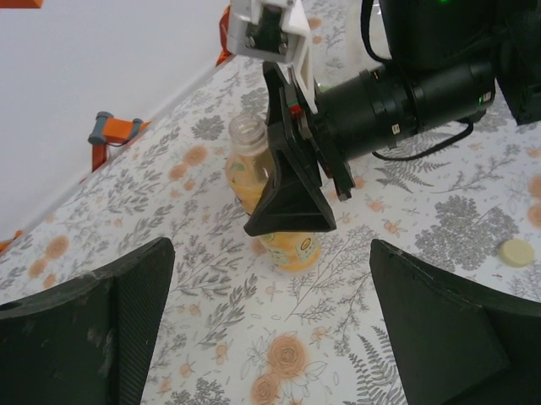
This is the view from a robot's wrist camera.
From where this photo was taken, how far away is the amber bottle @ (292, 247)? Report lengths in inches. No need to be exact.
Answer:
13 inches
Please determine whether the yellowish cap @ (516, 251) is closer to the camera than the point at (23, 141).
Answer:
yes
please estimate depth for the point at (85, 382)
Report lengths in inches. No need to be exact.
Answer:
3 inches
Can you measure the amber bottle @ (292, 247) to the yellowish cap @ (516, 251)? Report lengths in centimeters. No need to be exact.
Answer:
25 centimeters
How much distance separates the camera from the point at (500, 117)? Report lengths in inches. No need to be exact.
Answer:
18 inches
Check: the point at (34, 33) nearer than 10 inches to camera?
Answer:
no
